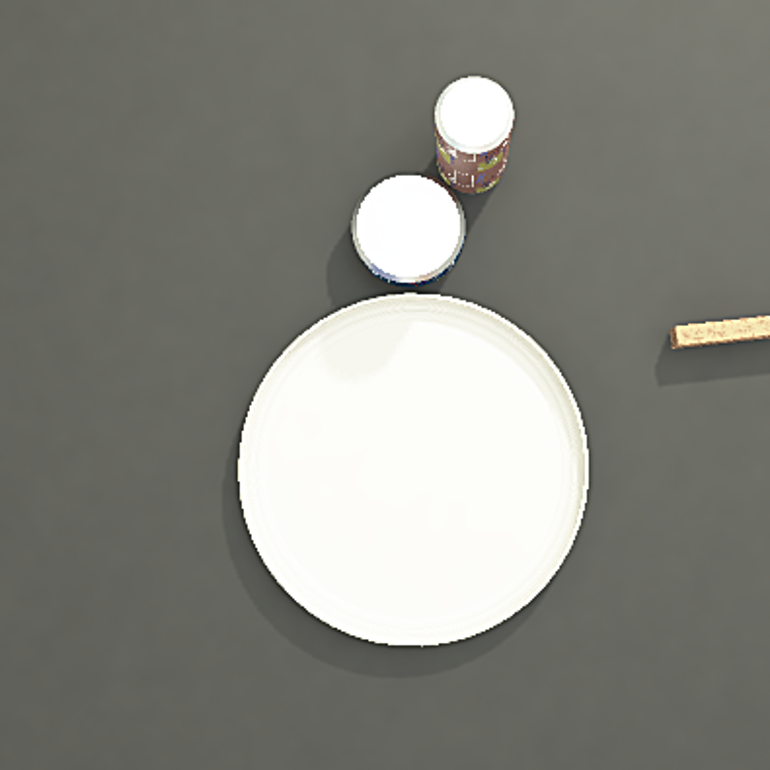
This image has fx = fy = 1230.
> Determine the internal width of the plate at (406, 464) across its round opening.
25.5 cm
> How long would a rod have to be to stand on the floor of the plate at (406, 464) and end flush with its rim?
1.5 cm
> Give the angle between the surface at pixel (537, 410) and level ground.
0°
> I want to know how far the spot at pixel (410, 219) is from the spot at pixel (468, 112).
12.0 cm
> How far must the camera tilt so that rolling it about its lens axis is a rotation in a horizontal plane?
5°
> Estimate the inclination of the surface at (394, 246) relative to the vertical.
90°
